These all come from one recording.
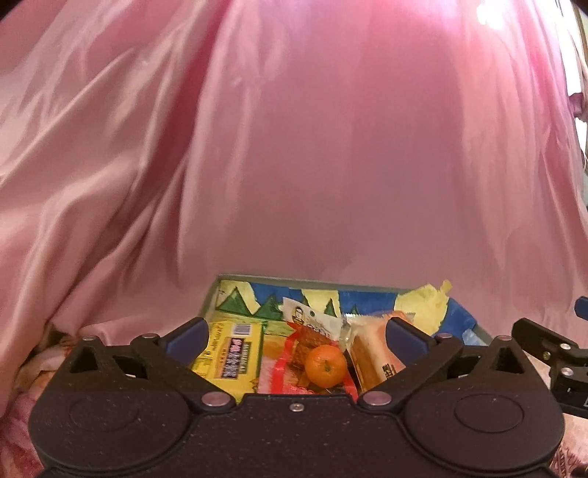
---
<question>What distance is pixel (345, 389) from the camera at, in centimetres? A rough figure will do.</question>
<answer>I'd estimate 21 cm.</answer>
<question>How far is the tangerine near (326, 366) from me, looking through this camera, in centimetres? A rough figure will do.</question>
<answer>The tangerine near (326, 366) sits about 21 cm away.</answer>
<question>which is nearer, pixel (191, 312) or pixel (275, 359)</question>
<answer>It looks like pixel (275, 359) is nearer.</answer>
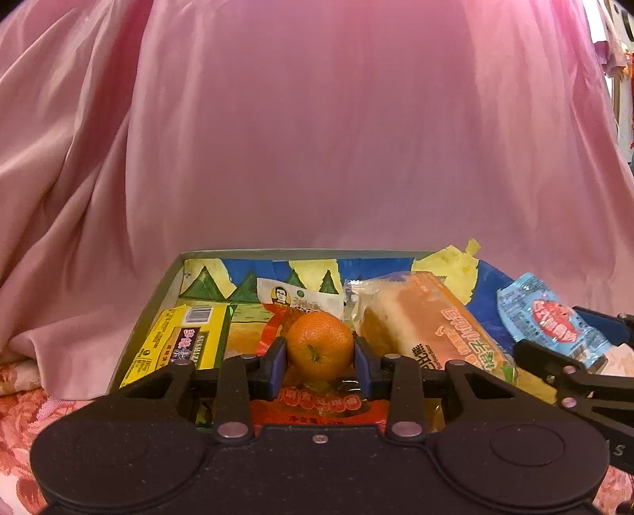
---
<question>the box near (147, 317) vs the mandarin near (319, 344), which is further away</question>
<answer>The box is the more distant one.</answer>
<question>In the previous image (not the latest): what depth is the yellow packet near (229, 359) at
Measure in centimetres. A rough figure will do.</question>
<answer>I'd say 19 cm.</answer>
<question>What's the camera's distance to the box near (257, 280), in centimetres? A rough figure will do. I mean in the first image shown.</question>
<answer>I'd say 37 cm.</answer>
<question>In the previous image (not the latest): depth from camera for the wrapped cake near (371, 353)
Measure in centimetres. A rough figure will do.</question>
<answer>Looks like 21 cm.</answer>
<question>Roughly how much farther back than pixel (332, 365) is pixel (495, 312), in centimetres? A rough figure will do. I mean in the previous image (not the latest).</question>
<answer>Just about 23 cm.</answer>
